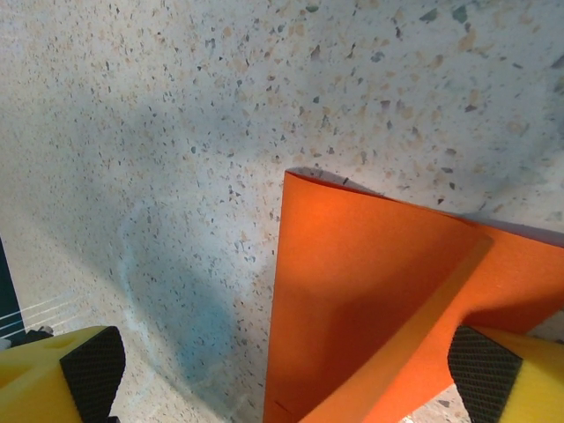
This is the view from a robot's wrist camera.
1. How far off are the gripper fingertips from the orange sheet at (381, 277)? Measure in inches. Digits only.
1.3
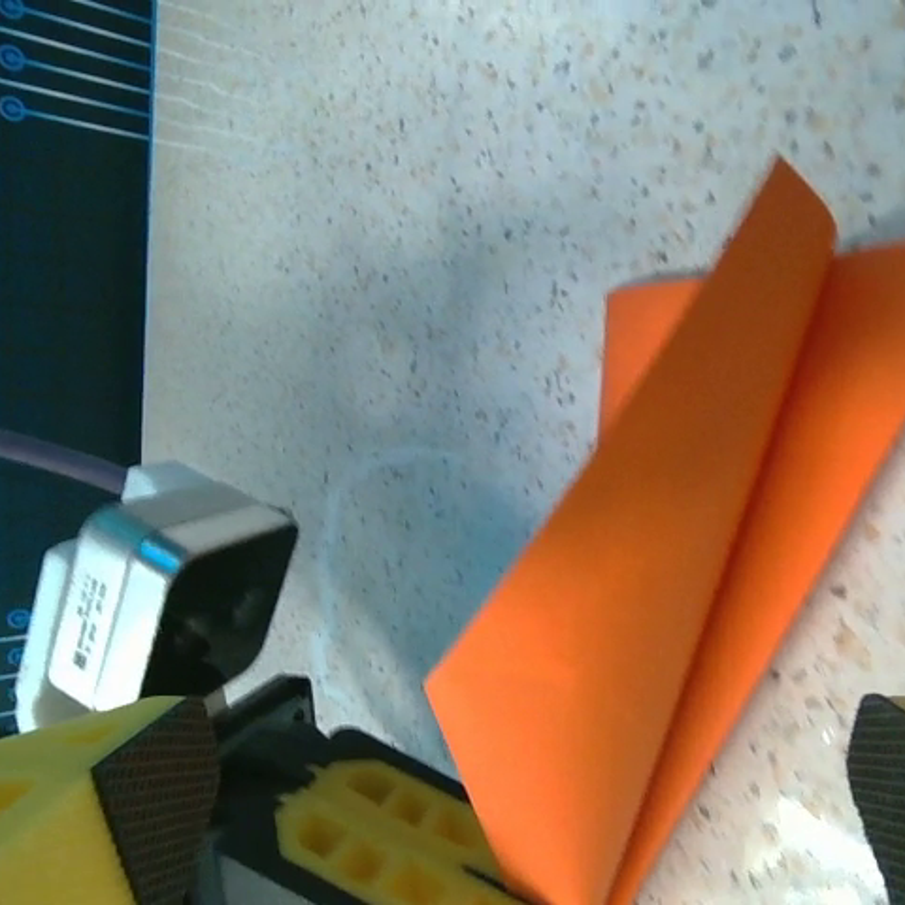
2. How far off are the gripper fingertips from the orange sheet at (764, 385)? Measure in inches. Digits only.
2.6
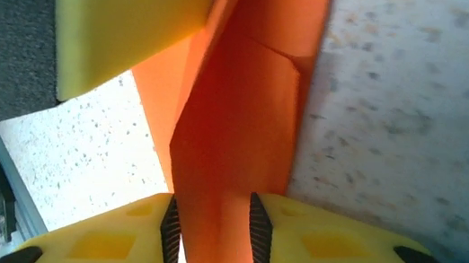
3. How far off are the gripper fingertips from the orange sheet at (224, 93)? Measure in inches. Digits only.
1.2
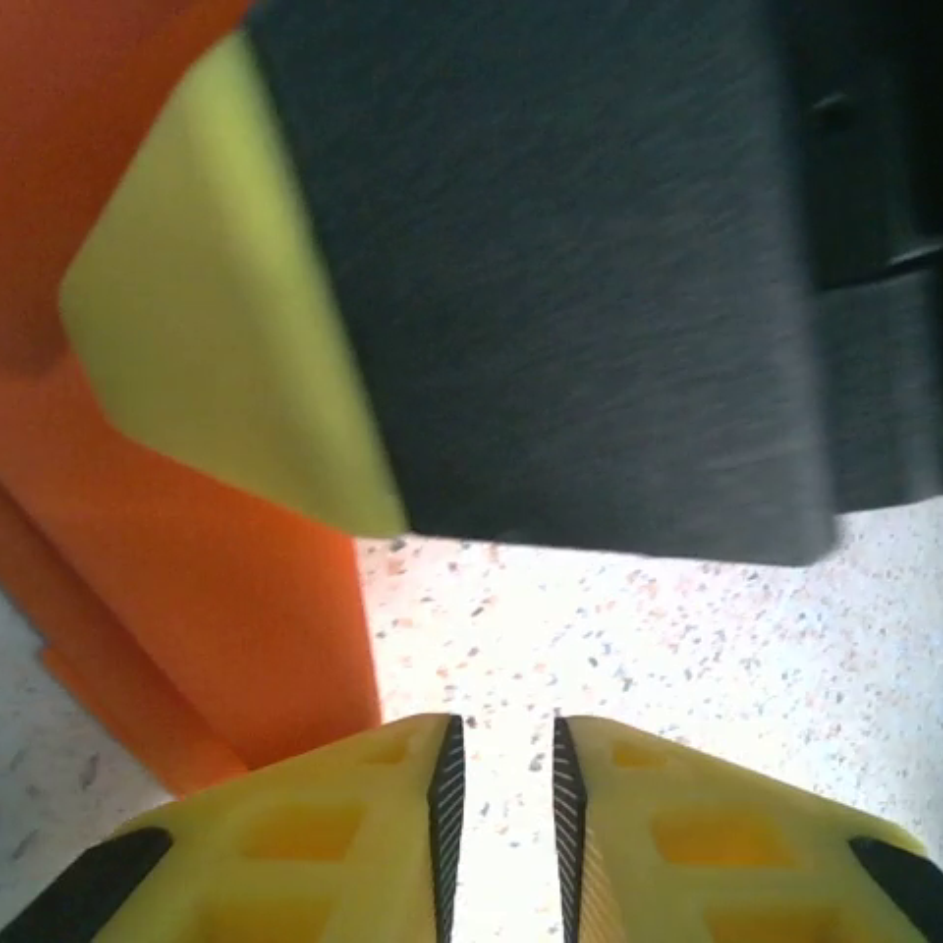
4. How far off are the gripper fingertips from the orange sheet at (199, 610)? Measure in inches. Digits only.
1.7
